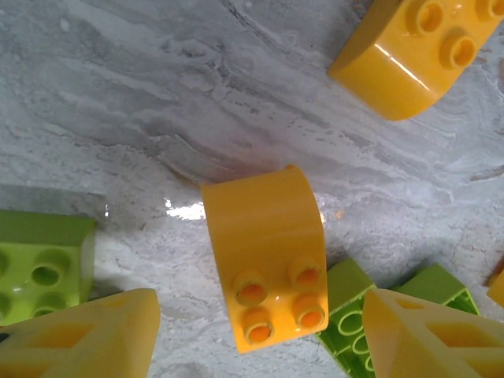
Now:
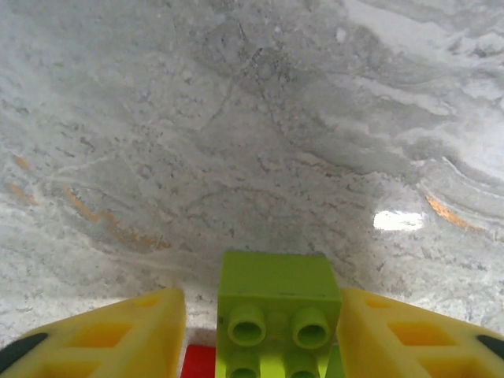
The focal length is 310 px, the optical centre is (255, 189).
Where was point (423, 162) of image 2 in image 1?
[159, 138]
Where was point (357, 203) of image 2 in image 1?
[109, 170]
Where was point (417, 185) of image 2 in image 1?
[159, 157]
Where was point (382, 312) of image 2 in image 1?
on the gripper
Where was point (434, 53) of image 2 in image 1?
[150, 49]
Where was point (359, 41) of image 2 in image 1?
[82, 32]
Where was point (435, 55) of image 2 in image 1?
[151, 51]
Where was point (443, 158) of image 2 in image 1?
[176, 135]
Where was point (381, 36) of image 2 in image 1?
[101, 30]
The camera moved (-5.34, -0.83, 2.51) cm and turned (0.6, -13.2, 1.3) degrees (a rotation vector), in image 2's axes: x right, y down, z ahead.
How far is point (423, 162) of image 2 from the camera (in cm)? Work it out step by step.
In image 1: (159, 138)
Lens distortion: small
Corrected for the turn = (159, 138) rotated by (-0.6, 13.2, -1.3) degrees = (232, 145)
Disparity in x = 232 − 423 = -191 px
Pixels from centre = 232 − 255 = -23 px
Depth = (focal length × move right − pixels from centre × move ahead) ÷ disparity = (310 × (-5.34) − (-23) × 2.51) ÷ (-191) = (-1655.4 − (-57.73)) ÷ (-191) = -1597.67 ÷ (-191) = 8.4 cm
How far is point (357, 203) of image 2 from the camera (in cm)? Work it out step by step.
In image 1: (109, 170)
Lens distortion: small
Corrected for the turn = (109, 170) rotated by (-0.6, 13.2, -1.3) degrees = (189, 177)
Disparity in x = 189 − 357 = -168 px
Pixels from centre = 189 − 255 = -66 px
Depth = (focal length × move right − pixels from centre × move ahead) ÷ disparity = (310 × (-5.34) − (-66) × 2.51) ÷ (-168) = (-1655.4 − (-165.66)) ÷ (-168) = -1489.74 ÷ (-168) = 8.9 cm
